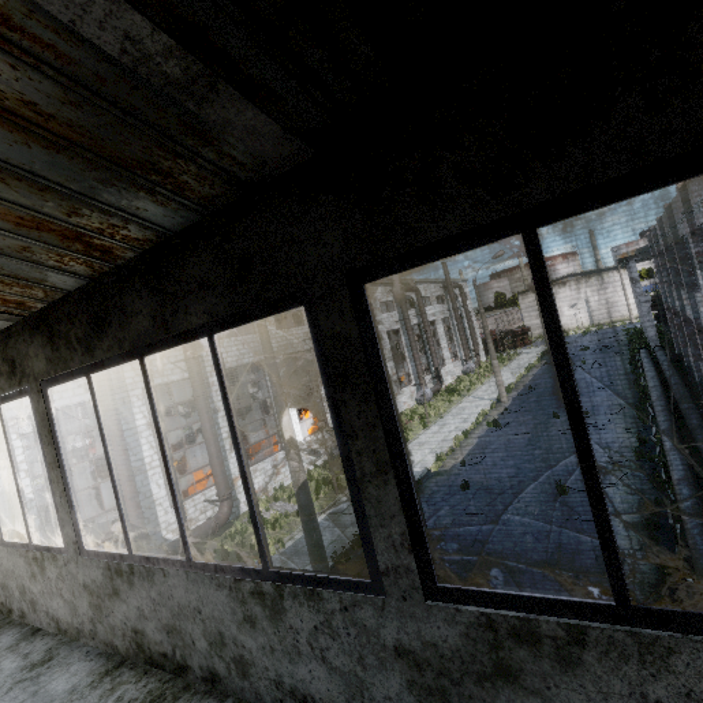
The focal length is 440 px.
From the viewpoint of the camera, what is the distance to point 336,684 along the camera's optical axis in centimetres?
238

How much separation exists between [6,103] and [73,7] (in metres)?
0.58

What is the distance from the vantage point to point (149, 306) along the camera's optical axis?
9.05ft

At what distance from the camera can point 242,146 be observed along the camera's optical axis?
190 centimetres

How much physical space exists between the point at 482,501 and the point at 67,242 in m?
16.1

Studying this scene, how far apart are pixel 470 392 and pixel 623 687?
124ft

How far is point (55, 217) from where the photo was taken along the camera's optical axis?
7.60 ft

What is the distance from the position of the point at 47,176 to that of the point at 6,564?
4.64 meters

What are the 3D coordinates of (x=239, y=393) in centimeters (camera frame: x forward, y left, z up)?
(4575, 1177, -438)

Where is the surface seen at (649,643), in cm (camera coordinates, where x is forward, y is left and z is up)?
(157, -103, -101)

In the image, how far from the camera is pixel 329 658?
2377mm

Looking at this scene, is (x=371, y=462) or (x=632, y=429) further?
(x=632, y=429)

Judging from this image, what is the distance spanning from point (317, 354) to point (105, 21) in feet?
4.76

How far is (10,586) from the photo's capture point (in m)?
4.66

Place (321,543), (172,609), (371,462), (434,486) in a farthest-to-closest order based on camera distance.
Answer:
1. (434,486)
2. (321,543)
3. (172,609)
4. (371,462)

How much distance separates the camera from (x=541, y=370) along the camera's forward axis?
133 feet

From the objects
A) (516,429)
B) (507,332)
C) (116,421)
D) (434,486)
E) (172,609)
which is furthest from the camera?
(507,332)

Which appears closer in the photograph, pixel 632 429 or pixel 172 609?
pixel 172 609

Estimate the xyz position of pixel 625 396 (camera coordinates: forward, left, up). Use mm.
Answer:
(25182, -15524, -2511)

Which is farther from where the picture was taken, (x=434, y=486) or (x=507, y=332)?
(x=507, y=332)

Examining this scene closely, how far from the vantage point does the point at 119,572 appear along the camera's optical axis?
134 inches

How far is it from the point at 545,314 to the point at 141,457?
739 inches

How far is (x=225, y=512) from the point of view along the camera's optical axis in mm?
18808
